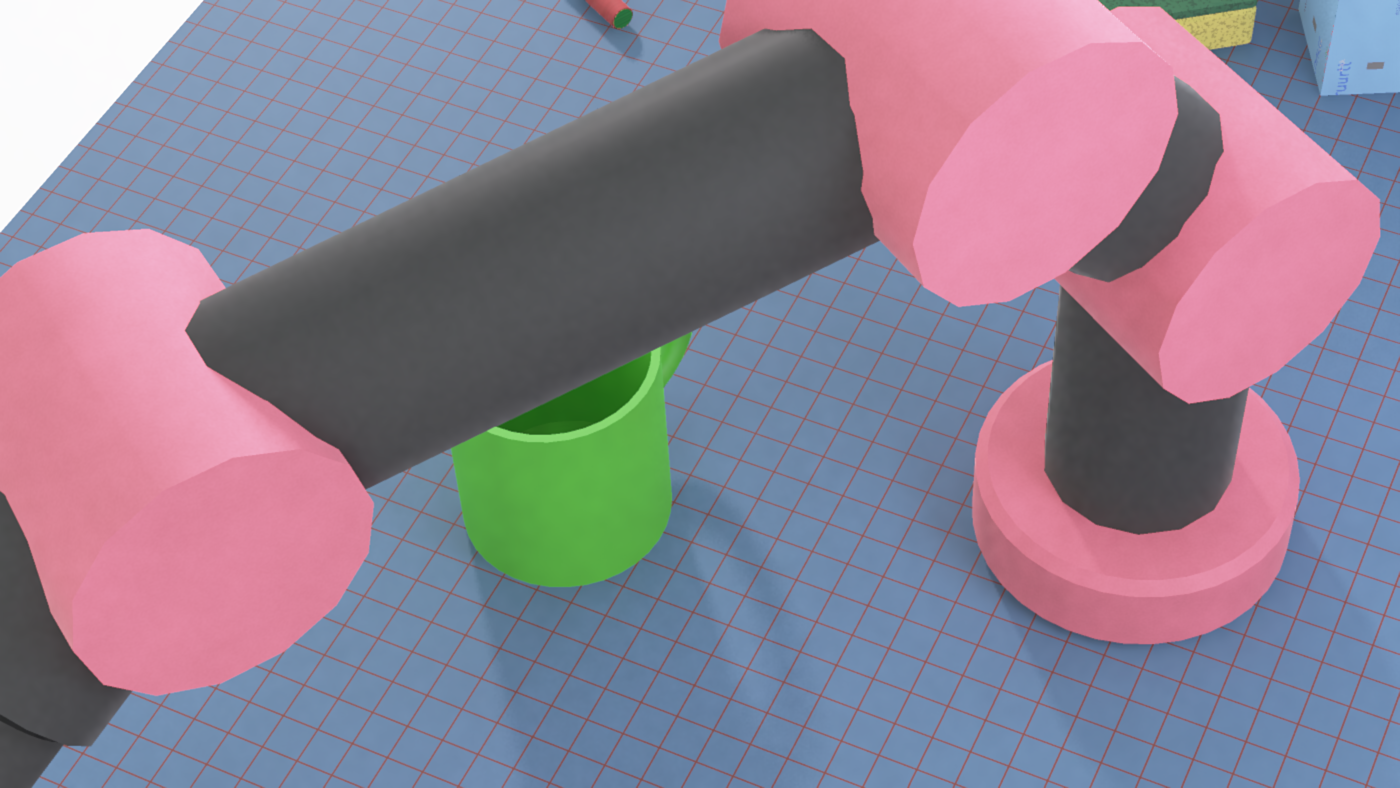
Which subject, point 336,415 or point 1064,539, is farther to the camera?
point 1064,539

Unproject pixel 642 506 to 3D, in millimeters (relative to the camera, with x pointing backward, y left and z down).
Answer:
(-896, 20, 39)

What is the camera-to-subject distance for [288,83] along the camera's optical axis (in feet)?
3.54

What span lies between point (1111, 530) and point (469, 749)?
0.23m

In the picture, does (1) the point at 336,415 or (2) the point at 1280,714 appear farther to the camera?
(2) the point at 1280,714

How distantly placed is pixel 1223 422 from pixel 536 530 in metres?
0.23

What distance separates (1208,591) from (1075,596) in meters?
0.04

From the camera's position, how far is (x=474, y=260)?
25.88 inches

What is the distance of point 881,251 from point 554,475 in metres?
0.20

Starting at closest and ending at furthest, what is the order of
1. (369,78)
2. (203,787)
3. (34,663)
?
(34,663)
(203,787)
(369,78)

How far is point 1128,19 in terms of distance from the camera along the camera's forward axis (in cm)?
78.9

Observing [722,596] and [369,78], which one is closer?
[722,596]

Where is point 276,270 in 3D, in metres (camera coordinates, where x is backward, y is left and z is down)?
(-0.675, 0.110, -0.032)

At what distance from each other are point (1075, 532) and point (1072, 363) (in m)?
0.07

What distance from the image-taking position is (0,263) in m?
1.02

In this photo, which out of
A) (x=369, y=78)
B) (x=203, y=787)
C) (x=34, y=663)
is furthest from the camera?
(x=369, y=78)

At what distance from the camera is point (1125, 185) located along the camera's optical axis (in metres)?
0.69

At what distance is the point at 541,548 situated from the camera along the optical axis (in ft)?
2.93

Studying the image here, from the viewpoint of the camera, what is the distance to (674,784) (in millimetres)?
856

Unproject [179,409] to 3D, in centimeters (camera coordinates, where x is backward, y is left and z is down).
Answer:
(-64.3, 12.8, 0.4)

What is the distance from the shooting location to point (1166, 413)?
822 millimetres

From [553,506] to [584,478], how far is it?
0.055ft

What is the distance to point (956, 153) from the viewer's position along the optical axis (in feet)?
2.09
